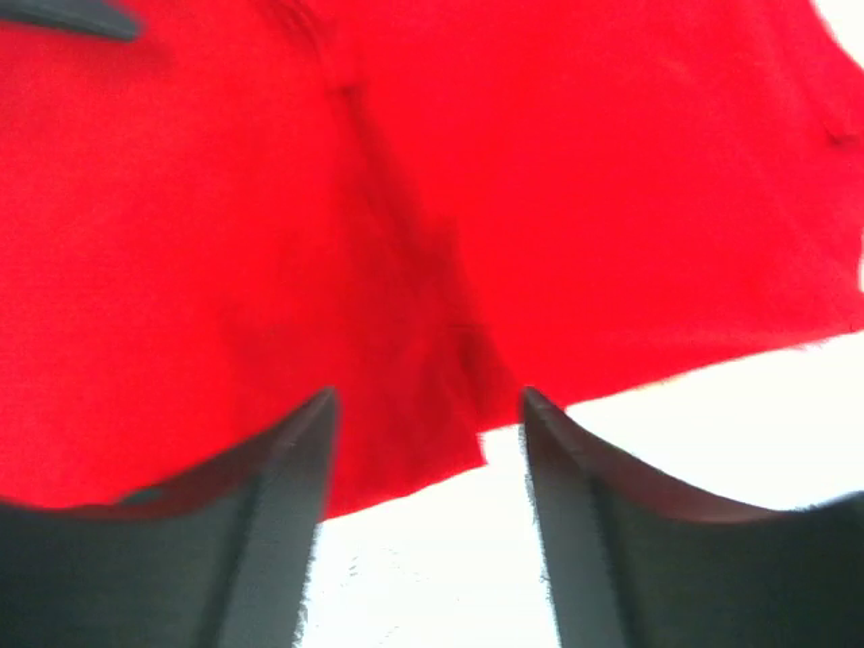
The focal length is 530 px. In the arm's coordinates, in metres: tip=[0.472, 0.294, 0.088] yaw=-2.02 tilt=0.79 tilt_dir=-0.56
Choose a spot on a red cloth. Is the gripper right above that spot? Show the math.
Red cloth: at (424, 208)
Spot straight below the gripper: (413, 366)
Offset right in the image ≈ 0.004 m
Offset up in the image ≈ 0.060 m
Image right, in the arm's axes = (cos(yaw), sin(yaw)) = (cos(-2.02), sin(-2.02)) = (-0.434, -0.901)
Image up, in the arm's axes = (-sin(yaw), cos(yaw)) = (0.901, -0.434)
Move = offset right * image right + offset up * image up = 0.004 * (-0.434, -0.901) + 0.060 * (0.901, -0.434) = (0.052, -0.030) m
Goal = tip + move = (0.472, 0.294) + (0.052, -0.030) = (0.524, 0.264) m
Distance to move = sqrt(0.052^2 + (-0.030)^2) = 0.060 m
Lined up (within 0.02 m)? 0.060 >= 0.02, so no
